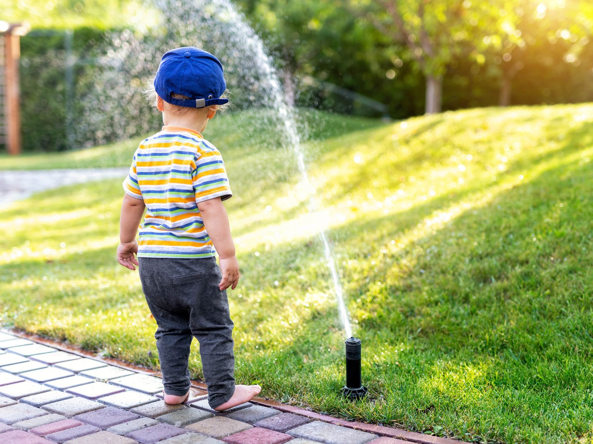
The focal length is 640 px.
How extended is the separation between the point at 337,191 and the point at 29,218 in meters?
4.05

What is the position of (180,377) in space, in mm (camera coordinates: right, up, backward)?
(-498, -669, -2740)

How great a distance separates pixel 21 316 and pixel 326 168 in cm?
488

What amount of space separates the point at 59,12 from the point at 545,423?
3290 centimetres

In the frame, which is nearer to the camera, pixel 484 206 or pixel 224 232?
pixel 224 232

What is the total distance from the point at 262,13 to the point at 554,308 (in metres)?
15.5

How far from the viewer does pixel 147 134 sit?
50.1ft

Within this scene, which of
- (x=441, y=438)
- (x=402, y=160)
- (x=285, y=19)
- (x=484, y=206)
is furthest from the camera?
(x=285, y=19)

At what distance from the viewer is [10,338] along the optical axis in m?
3.70

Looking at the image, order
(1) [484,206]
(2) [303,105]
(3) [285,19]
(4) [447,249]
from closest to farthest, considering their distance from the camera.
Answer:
(4) [447,249] < (1) [484,206] < (2) [303,105] < (3) [285,19]

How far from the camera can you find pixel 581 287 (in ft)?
12.0

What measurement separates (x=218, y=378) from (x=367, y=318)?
1.33m

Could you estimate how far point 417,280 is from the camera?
4.07 meters

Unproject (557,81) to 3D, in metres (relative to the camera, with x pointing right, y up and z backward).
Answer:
(7.27, 3.92, -18.09)

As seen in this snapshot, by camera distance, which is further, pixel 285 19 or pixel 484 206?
pixel 285 19

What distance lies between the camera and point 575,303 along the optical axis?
11.5ft

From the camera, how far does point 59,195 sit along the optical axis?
10.0 m

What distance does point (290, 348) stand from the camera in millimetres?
3420

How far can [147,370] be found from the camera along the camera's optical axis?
3.21 metres

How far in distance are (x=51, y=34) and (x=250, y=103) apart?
37.8 feet

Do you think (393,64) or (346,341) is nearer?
(346,341)

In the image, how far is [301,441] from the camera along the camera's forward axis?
241cm

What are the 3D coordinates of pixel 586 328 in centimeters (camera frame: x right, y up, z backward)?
(146, -54, -328)
